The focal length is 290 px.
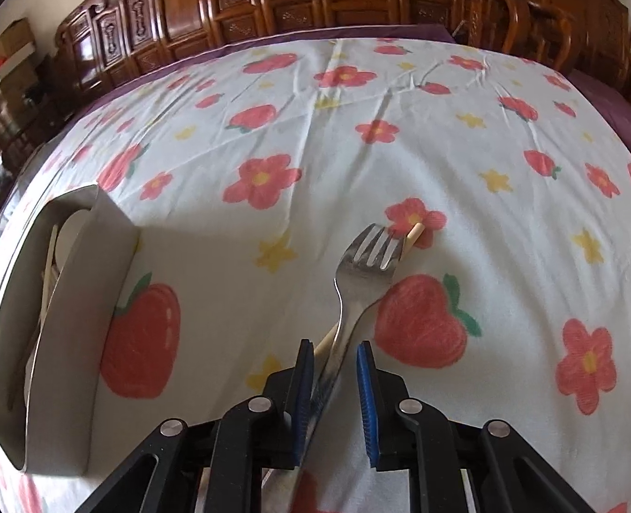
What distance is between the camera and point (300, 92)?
0.271 metres

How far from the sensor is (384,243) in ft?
0.497

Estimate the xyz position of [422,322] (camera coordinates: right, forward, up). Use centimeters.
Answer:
(5.2, 13.1, -3.2)

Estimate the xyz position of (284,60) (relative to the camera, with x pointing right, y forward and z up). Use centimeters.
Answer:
(-4.8, 34.1, 27.9)

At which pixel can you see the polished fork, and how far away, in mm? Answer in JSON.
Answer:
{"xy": [362, 273], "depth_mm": 144}

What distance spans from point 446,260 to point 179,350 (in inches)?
6.16

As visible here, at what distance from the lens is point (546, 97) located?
0.239 metres

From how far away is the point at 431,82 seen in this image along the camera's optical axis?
258mm

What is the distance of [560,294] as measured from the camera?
0.122m

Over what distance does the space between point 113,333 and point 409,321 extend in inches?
7.37

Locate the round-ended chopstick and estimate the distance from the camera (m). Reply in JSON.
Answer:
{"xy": [413, 235], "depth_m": 0.155}

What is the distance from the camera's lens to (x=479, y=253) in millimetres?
145

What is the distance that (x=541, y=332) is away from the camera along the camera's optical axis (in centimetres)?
11.4

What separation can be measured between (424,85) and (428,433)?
12.32 inches

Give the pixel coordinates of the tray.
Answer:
[76,320]

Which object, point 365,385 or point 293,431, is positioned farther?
point 365,385

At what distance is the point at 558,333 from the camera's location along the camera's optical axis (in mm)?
111

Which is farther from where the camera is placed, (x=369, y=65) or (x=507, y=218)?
(x=369, y=65)

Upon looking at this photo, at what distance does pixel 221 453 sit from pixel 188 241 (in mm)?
154

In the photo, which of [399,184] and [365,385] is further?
[399,184]
